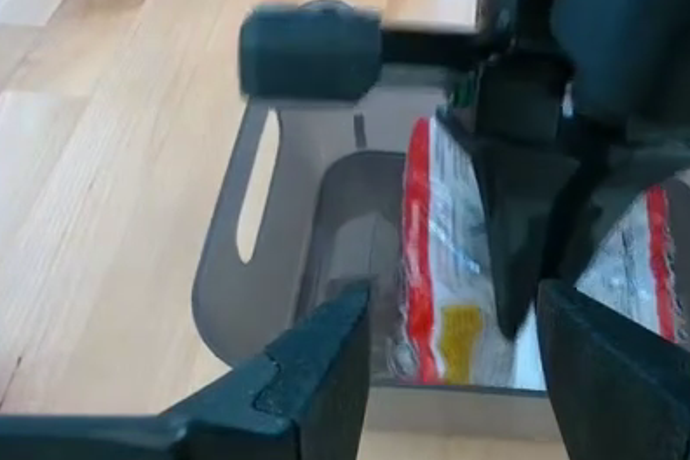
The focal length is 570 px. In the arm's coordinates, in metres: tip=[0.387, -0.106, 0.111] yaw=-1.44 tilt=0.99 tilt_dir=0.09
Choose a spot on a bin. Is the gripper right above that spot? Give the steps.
Bin: pixel (257, 230)
Spot straight below the gripper: (414, 447)
Gap right in the image ~ -0.067 m
Gap up in the image ~ 0.088 m
Image right, in the arm's axes = (cos(yaw), sin(yaw)) = (cos(-1.44), sin(-1.44)) = (0.130, -0.991)
Image up, in the arm's axes = (-sin(yaw), cos(yaw)) = (0.991, 0.130)
Move = gap right * image right + gap up * image up = -0.067 * (0.130, -0.991) + 0.088 * (0.991, 0.130) = (0.078, 0.078) m
Goal = tip + move = (0.387, -0.106) + (0.078, 0.078) = (0.465, -0.028) m
Distance to move = sqrt(0.078**2 + 0.078**2) = 0.110 m
Lined up (within 0.02 m)? 0.110 >= 0.02, so no
